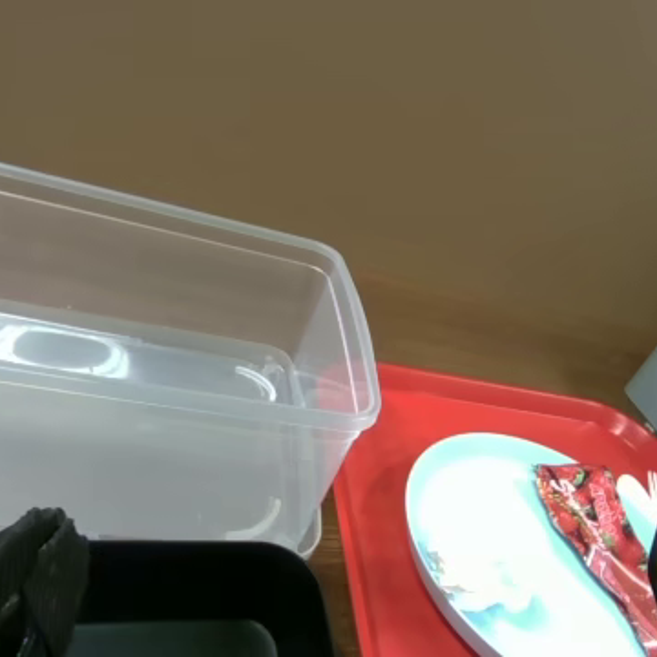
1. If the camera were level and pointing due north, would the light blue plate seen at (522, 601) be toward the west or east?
east
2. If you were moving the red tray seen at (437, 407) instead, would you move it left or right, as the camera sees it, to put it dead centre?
left
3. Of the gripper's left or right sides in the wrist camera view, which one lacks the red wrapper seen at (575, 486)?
left
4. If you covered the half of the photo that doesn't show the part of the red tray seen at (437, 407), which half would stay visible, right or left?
right
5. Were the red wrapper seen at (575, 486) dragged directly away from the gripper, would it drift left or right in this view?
right
